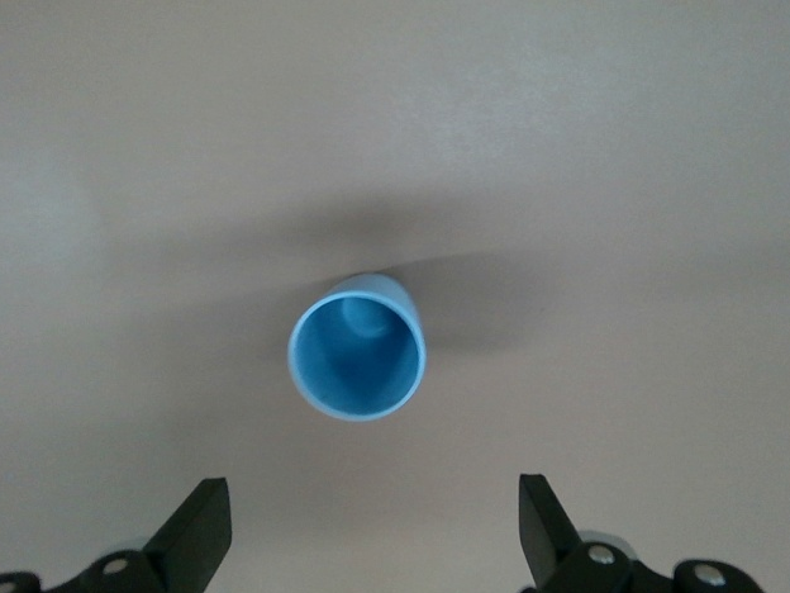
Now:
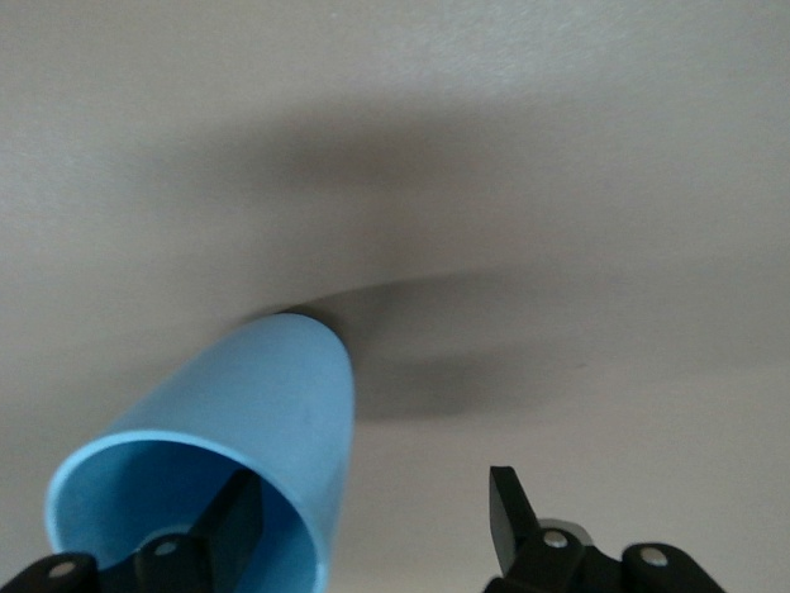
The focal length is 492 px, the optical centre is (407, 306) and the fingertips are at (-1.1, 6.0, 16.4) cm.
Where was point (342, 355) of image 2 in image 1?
[406, 295]
